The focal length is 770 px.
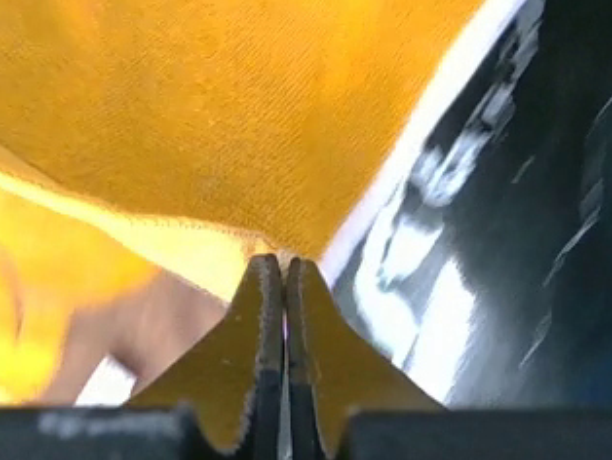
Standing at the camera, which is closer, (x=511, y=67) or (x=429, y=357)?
(x=511, y=67)

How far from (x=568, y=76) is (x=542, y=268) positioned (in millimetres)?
65

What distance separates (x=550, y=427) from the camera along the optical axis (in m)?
0.035

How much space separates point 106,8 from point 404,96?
0.096 m

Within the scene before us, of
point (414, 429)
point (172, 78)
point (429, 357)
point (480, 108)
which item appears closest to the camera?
point (414, 429)

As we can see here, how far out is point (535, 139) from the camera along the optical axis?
0.832ft

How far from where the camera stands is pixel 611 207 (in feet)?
0.829

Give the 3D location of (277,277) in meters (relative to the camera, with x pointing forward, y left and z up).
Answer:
(0.133, 0.005, -0.008)

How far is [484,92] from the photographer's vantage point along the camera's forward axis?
0.254 metres

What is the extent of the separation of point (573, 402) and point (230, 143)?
150 millimetres

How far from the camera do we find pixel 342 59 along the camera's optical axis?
0.774 feet

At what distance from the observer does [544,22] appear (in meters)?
0.244

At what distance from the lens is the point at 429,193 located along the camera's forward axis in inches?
10.50

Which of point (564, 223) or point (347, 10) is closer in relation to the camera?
point (347, 10)

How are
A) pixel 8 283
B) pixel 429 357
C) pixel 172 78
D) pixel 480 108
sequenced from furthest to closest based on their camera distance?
pixel 8 283, pixel 429 357, pixel 480 108, pixel 172 78

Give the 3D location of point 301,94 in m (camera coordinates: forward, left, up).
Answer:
(0.237, 0.002, 0.042)

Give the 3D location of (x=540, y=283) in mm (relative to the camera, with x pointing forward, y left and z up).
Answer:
(264, -80, -18)

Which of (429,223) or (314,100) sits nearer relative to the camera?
(314,100)

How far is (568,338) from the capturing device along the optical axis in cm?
26.6

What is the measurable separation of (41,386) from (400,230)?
6.64 inches

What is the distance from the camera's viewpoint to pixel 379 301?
11.06 inches

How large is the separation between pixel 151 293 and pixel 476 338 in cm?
12.4
